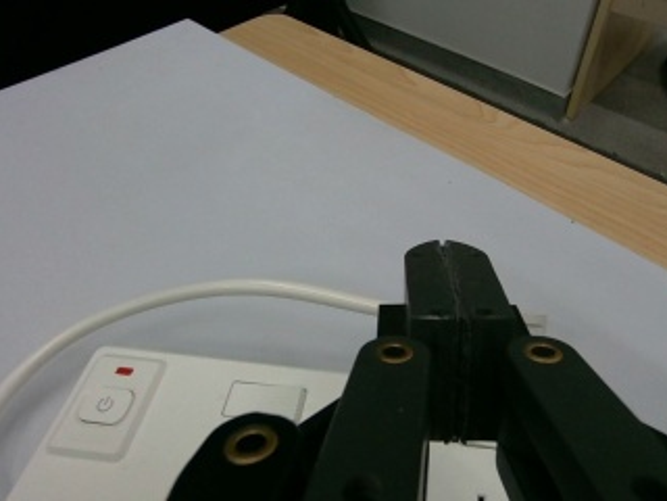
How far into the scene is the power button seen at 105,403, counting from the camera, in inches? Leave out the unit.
6.6
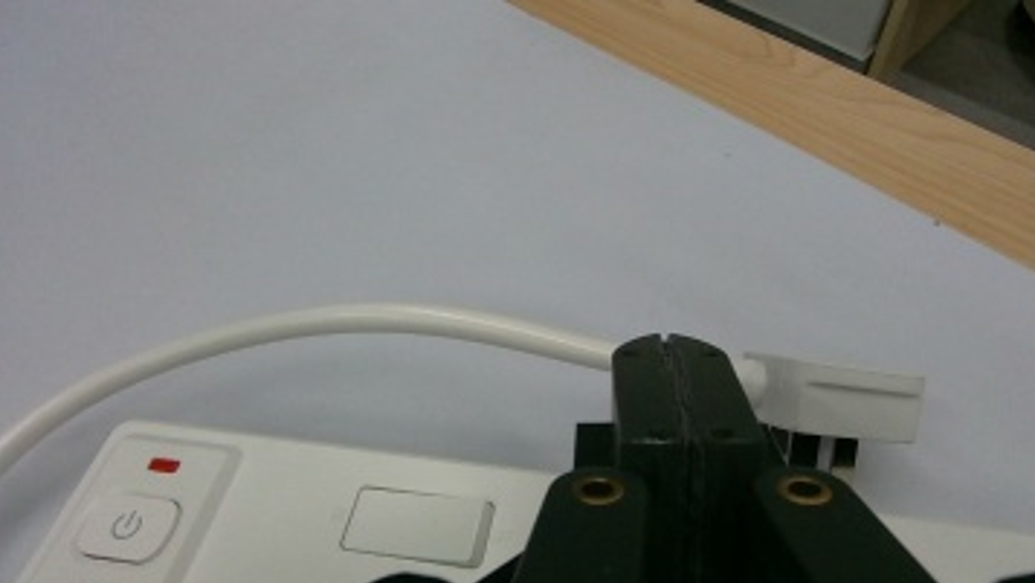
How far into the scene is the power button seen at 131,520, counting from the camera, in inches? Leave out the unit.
5.1
